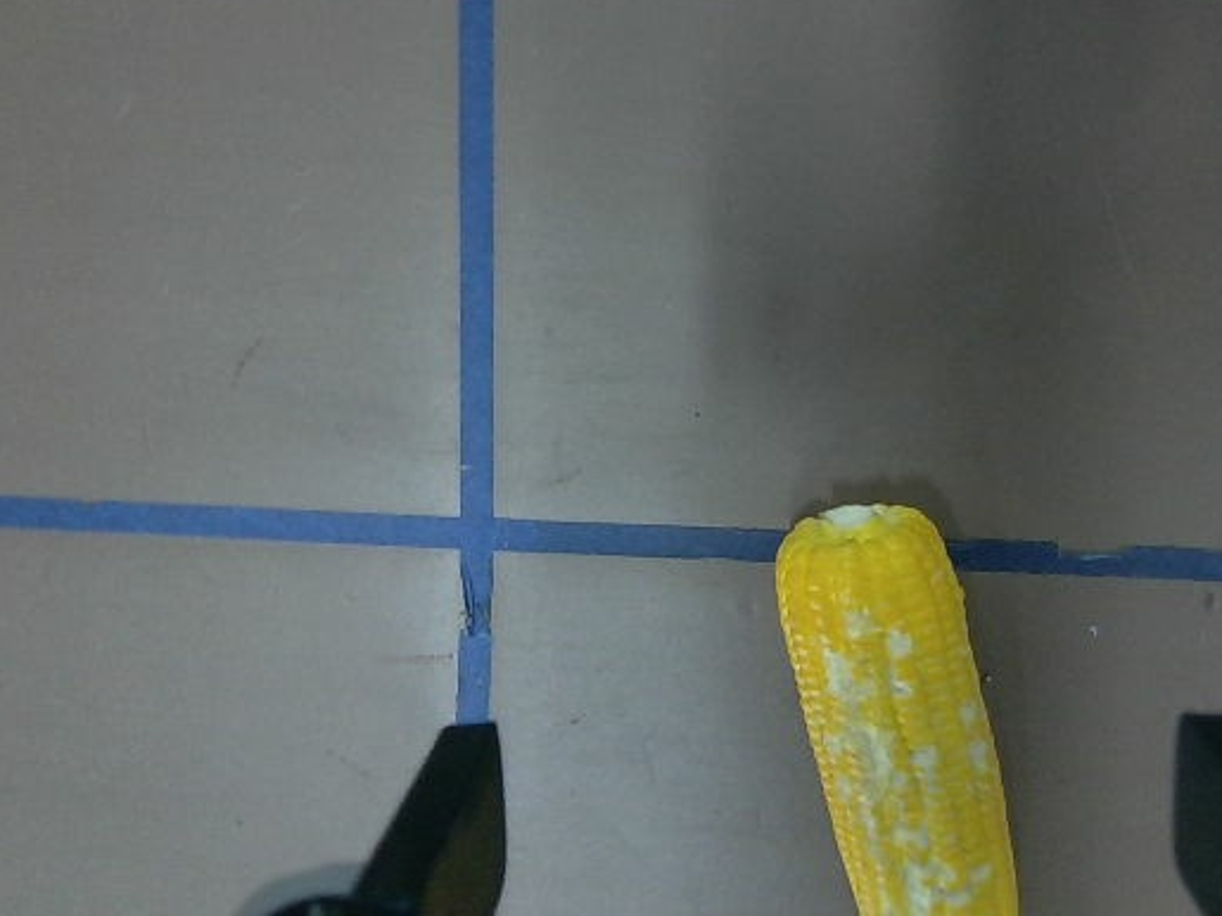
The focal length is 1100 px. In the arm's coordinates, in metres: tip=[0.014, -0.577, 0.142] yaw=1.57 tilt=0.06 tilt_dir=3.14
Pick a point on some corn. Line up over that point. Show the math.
Corn: at (872, 596)
Where the gripper would land: (793, 527)
Error right in the picture: about 0.019 m
Error up in the picture: about -0.015 m
Picture right, in the arm's axes = (cos(yaw), sin(yaw)) = (cos(1.57), sin(1.57)) = (0.001, 1.000)
Picture up, in the arm's axes = (-sin(yaw), cos(yaw)) = (-1.000, 0.001)
Move = error right * picture right + error up * picture up = 0.019 * (0.001, 1.000) + (-0.015) * (-1.000, 0.001) = (0.015, 0.019) m
New position = tip + move = (0.014, -0.577) + (0.015, 0.019) = (0.029, -0.558) m
Distance to move = sqrt(0.015^2 + 0.019^2) = 0.024 m
Lined up to begin with (within 0.02 m)? 0.024 >= 0.02, so no
